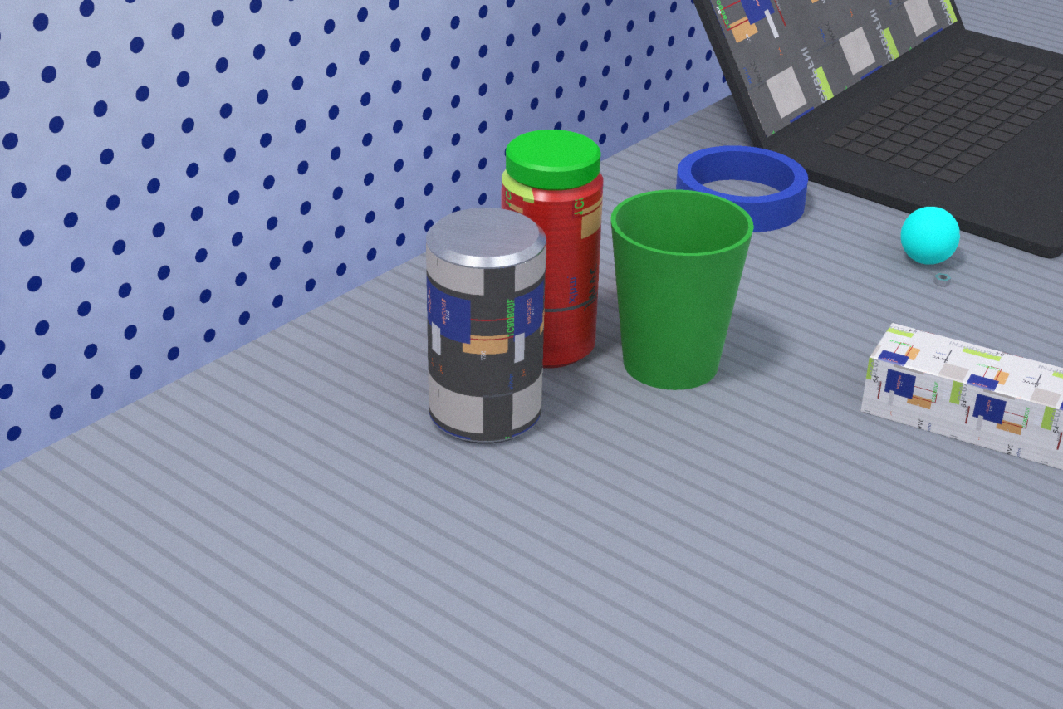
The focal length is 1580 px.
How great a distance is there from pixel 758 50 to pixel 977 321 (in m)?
0.316

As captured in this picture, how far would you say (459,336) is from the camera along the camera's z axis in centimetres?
86.8

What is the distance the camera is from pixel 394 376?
3.169 ft

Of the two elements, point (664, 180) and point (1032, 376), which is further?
point (664, 180)

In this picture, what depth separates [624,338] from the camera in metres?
0.962

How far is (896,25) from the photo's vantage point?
1.378 meters

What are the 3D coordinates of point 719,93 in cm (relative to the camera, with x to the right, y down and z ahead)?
(20.4, -28.4, 172.0)

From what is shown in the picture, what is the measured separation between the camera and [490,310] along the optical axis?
0.856 meters

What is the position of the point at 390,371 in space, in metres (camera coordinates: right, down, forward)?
(-0.086, 0.010, 0.970)

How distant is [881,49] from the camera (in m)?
1.355

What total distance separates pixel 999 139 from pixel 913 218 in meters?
0.211

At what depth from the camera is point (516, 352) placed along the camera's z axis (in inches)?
34.51

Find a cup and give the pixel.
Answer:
[677, 286]

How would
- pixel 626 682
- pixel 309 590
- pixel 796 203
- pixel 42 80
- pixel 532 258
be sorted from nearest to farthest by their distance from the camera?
1. pixel 626 682
2. pixel 309 590
3. pixel 532 258
4. pixel 42 80
5. pixel 796 203

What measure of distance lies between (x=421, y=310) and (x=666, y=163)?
0.945ft

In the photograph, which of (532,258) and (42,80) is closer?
(532,258)

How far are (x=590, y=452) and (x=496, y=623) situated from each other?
0.504 feet

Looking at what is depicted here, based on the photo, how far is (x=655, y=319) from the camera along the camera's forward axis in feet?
3.047
